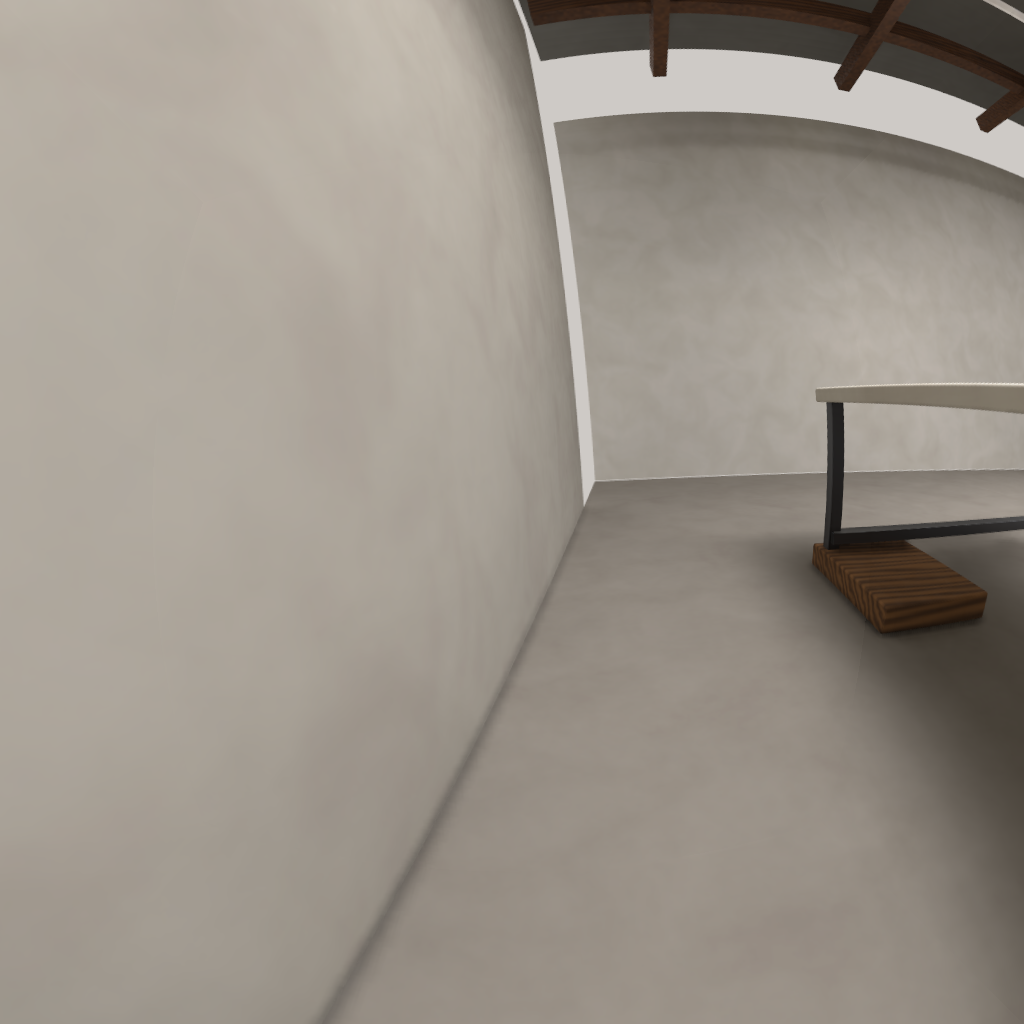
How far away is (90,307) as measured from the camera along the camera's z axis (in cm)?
21.8

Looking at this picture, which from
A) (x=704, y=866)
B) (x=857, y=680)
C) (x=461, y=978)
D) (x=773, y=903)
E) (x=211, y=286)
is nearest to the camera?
(x=211, y=286)

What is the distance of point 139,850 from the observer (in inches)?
8.29

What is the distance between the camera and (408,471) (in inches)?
29.65

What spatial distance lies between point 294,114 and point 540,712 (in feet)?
4.245

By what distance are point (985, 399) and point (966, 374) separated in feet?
16.243

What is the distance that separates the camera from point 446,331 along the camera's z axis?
92.4 cm

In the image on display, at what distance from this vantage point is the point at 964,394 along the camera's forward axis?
2.150ft

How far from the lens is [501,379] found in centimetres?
133.1

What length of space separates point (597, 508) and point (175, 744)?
10.328 feet

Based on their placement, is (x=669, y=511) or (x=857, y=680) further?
(x=669, y=511)

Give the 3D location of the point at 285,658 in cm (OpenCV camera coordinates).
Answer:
(-24.8, 16.1, 44.2)

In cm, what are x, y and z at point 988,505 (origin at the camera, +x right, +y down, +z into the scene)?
(353.6, -4.8, 207.1)

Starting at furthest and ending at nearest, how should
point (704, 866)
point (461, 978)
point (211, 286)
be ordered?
point (704, 866) → point (461, 978) → point (211, 286)

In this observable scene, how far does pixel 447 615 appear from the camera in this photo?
2.900 ft

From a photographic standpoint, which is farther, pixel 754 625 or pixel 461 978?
pixel 754 625

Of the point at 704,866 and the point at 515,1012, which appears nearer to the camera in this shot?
the point at 515,1012

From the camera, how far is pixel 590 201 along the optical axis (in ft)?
12.609

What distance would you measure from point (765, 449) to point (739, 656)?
11.554 ft

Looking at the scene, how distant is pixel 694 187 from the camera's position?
11.619 ft

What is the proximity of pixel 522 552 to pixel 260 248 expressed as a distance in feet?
4.005

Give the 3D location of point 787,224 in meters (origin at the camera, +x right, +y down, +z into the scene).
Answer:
(2.777, -2.897, 3.387)

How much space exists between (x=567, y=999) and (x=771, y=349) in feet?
15.615
